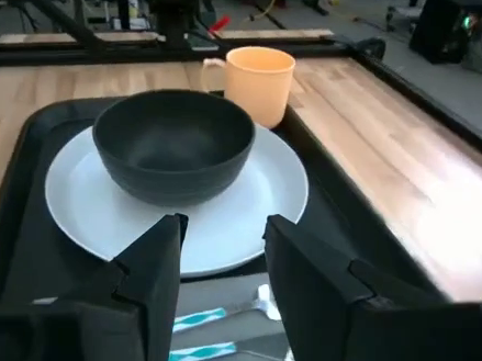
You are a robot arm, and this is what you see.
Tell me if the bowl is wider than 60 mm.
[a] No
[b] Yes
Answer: [b] Yes
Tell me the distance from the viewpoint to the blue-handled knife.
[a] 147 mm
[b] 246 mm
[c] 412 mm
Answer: [b] 246 mm
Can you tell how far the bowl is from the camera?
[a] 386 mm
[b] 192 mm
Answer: [a] 386 mm
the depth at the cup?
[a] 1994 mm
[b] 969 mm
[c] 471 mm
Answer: [c] 471 mm
